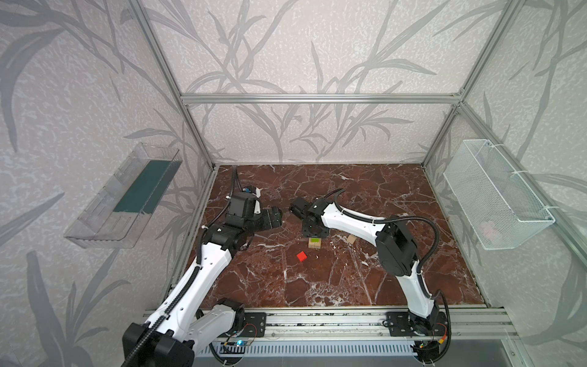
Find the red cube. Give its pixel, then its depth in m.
(301, 255), 0.898 m
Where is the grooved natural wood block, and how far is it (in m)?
(313, 242), 0.913 m
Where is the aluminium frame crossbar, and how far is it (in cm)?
(185, 98), 95.6 cm
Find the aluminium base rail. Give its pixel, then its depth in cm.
(331, 323), 76.6 cm
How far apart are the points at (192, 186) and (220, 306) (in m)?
0.659
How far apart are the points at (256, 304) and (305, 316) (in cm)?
17.7
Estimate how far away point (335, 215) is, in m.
0.628
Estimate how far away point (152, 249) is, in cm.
83.0
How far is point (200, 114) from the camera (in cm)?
104.0
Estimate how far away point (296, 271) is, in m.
0.869
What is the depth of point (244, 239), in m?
0.574
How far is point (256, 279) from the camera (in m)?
0.853
